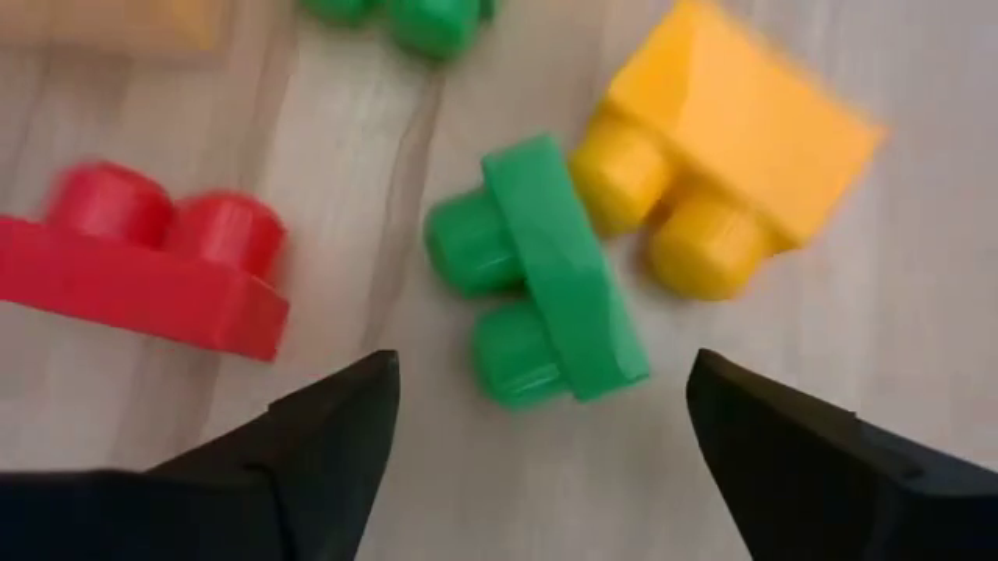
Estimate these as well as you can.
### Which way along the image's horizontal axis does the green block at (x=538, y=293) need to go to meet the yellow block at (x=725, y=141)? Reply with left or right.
Right

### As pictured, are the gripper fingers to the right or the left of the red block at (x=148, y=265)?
Right

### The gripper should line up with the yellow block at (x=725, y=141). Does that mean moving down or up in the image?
Up

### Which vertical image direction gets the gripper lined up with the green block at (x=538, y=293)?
Up

